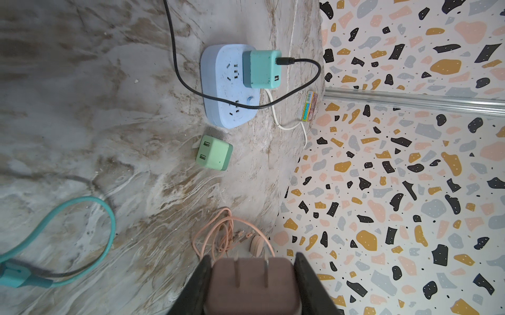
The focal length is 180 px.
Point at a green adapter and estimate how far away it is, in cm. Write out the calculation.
Position in the image: (214, 151)
Edges: (198, 149), (229, 158)
Size in the image = √((229 - 198)² + (158 - 149)²) = 32 px
Physical size ≈ 4.7 cm
Depth = focal length × physical size / size in the image = 180 × 4.7 / 32 = 26.4 cm
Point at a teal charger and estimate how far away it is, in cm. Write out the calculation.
Position in the image: (262, 70)
Edges: (243, 69), (281, 69)
Size in the image = 281 - 243 = 38 px
Physical size ≈ 5.0 cm
Depth = focal length × physical size / size in the image = 180 × 5.0 / 38 = 23.7 cm
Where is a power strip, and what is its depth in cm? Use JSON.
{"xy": [221, 68], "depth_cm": 21.0}
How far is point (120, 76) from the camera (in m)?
0.16
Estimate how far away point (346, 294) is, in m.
0.59
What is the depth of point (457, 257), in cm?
51.5
